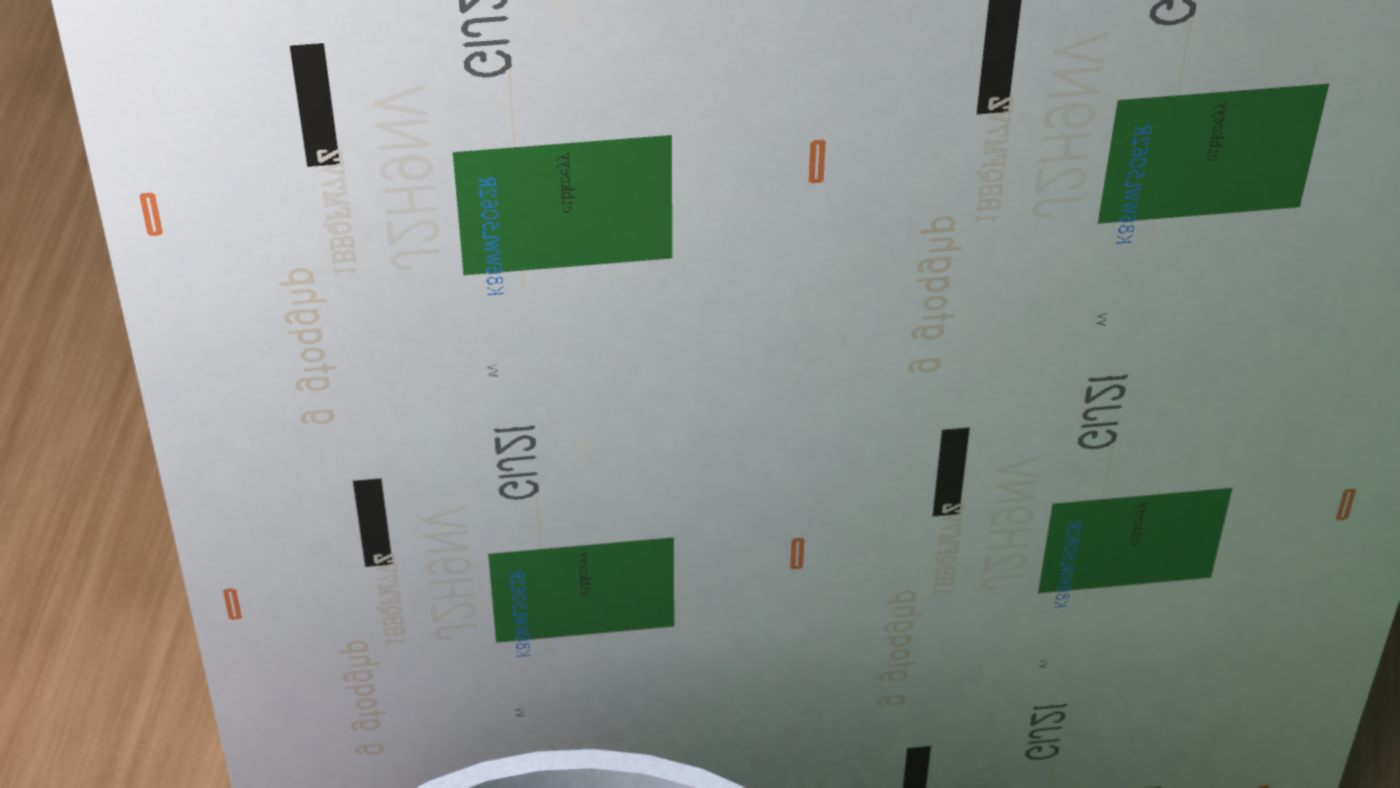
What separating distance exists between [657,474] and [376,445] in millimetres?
38

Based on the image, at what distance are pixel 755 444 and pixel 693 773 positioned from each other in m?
0.045

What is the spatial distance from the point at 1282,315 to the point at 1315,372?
0.014 m

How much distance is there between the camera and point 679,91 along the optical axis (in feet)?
1.083

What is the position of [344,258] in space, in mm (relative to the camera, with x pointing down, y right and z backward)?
(-16, -43, -345)

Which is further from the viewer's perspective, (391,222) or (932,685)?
(932,685)

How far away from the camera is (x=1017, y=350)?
0.373 m

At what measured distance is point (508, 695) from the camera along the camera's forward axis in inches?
16.58

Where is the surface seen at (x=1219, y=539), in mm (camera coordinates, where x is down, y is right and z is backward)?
(21, 74, -411)

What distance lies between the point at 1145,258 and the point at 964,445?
40 mm

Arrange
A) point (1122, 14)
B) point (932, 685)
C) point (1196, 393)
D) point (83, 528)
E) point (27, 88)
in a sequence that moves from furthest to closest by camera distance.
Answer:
point (27, 88) > point (83, 528) > point (932, 685) > point (1196, 393) > point (1122, 14)

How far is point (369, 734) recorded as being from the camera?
1.394 feet

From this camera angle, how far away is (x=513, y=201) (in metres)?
0.341

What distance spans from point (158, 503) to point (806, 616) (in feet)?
0.524

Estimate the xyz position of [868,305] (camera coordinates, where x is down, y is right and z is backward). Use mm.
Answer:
(-11, 21, -363)

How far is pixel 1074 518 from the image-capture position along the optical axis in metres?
0.403

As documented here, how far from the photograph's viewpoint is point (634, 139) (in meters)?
0.335

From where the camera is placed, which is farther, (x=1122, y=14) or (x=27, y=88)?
(x=27, y=88)

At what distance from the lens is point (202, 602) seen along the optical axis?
39.5 centimetres

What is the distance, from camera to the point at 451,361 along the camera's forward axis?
1.188 feet

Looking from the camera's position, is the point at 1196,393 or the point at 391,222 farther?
the point at 1196,393

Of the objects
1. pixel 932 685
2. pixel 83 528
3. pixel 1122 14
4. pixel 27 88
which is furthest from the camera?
pixel 27 88

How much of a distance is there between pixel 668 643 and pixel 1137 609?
69 mm
